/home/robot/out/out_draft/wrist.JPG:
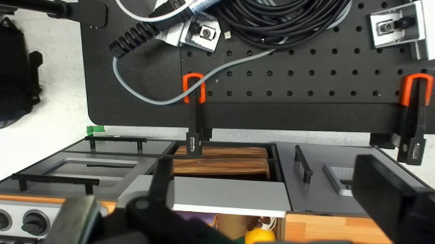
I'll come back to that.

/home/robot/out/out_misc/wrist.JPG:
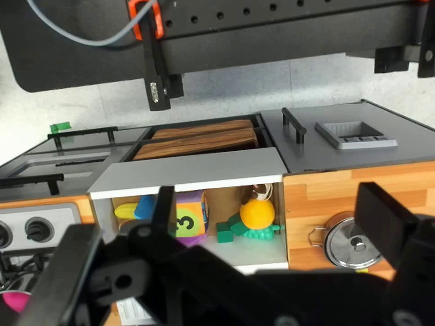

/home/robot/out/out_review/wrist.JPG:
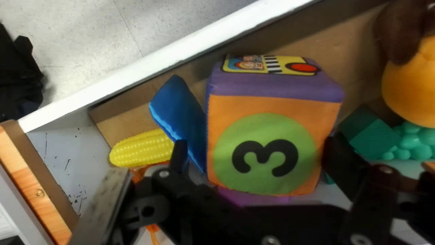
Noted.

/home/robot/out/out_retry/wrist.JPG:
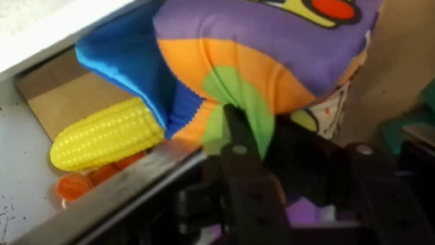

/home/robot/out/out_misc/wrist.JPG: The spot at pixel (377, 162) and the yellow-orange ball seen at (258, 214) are 8.6 inches apart.
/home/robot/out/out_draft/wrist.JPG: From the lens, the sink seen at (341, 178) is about 30.1 inches away.
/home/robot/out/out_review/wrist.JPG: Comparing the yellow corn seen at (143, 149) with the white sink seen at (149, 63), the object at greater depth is the yellow corn.
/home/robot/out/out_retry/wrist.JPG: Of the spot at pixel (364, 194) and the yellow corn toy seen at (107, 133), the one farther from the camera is the yellow corn toy seen at (107, 133).
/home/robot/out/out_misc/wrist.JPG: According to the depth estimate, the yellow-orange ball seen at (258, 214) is 24.0 inches from the camera.
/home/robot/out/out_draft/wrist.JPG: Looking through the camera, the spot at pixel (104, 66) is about 18.2 inches away.
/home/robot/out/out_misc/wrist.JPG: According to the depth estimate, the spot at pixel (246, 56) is 13.6 inches from the camera.
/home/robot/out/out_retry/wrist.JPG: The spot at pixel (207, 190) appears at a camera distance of 4.0 inches.
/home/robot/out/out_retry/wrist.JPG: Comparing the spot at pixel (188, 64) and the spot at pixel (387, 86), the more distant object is the spot at pixel (387, 86).
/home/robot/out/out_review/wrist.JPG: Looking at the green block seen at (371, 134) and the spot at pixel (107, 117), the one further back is the spot at pixel (107, 117).
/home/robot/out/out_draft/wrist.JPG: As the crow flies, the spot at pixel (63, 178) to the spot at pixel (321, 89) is 23.9 inches.
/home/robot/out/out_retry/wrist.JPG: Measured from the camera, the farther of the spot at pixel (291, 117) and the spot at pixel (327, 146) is the spot at pixel (291, 117).
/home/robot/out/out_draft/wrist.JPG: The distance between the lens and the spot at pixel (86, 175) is 33.9 inches.
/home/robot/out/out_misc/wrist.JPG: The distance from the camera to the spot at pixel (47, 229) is 22.3 inches.
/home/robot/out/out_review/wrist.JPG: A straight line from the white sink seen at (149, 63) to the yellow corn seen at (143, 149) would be 4.1 inches long.
